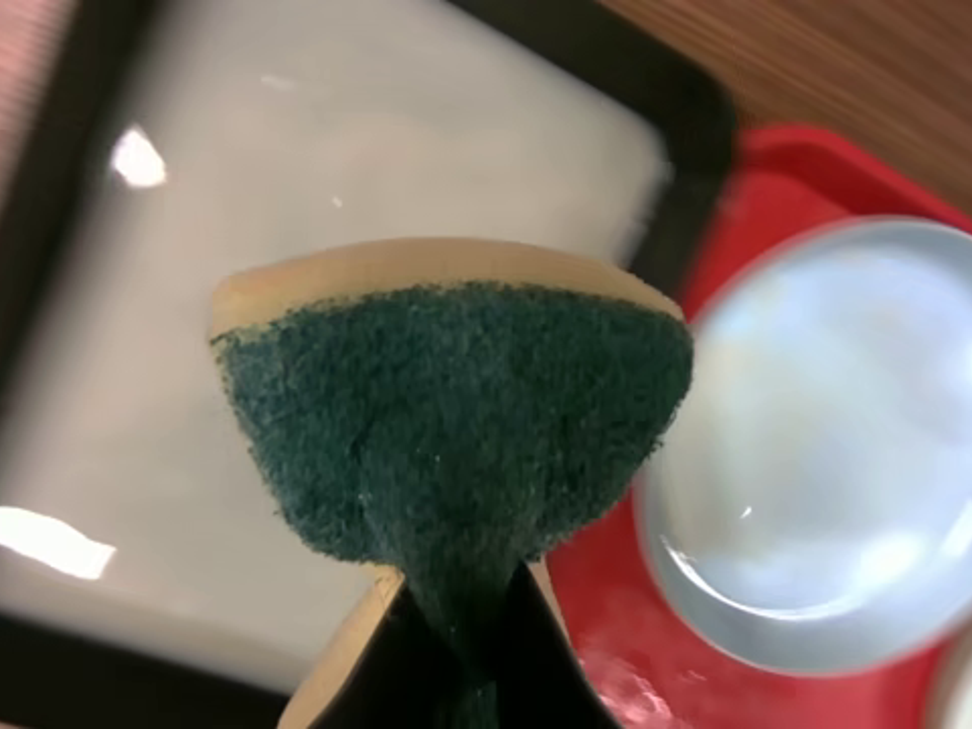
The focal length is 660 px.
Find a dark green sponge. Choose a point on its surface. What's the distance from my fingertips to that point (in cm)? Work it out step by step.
Where the fingertips would meet: at (466, 599), depth ≈ 9.5 cm
Dark green sponge: at (456, 408), depth ≈ 8.2 cm
Forward = object depth − fingertip depth = 8.2 − 9.5 = -1.3 cm
Right of the fingertips ≈ -0.1 cm
Down from the fingertips ≈ -2.9 cm
Total distance = √(forward² + right² + down²) = √((-1.3)² + (-0.1)² + (-2.9)²) = 3.2 cm
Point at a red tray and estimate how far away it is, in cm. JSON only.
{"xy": [806, 183], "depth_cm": 24.5}
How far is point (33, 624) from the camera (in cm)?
23.5
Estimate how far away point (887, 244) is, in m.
0.254
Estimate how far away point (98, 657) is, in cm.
23.9
